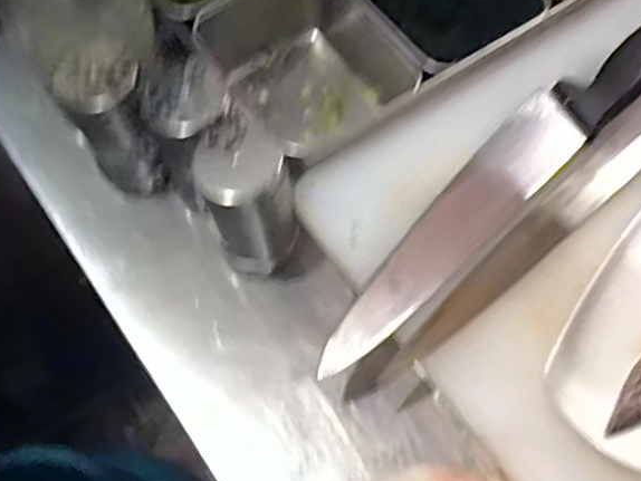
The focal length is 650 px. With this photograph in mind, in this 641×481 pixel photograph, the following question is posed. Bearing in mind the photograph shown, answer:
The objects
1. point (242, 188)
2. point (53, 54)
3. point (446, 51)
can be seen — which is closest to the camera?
point (242, 188)

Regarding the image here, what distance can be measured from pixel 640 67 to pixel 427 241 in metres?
0.18

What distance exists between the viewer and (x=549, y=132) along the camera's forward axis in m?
0.39

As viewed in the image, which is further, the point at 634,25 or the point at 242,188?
the point at 634,25

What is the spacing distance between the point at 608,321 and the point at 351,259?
0.14m

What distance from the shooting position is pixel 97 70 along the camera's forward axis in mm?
381

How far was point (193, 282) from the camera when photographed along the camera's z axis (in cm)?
43.4

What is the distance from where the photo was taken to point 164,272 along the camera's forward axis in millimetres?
436

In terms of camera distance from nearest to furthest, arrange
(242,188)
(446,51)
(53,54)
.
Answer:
(242,188) < (53,54) < (446,51)

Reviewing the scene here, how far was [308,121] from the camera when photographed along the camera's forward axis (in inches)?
18.47

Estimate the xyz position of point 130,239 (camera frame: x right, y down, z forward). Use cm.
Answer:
(-12.6, 0.0, 44.2)

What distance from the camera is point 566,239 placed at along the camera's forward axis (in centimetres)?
37.3

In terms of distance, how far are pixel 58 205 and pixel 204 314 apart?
0.404ft

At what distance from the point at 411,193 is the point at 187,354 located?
6.76 inches

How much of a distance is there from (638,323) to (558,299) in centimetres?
4.1

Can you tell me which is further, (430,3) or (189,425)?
(430,3)

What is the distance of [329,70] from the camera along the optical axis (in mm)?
481

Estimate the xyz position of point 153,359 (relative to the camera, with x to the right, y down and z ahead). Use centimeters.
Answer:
(-10.2, 7.4, 40.6)

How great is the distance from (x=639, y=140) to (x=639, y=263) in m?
0.09

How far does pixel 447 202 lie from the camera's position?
39.3 centimetres

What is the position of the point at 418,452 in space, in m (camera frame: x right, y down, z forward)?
(0.056, 0.122, 0.366)

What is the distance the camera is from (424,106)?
41.1 centimetres

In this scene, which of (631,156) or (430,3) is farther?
(430,3)
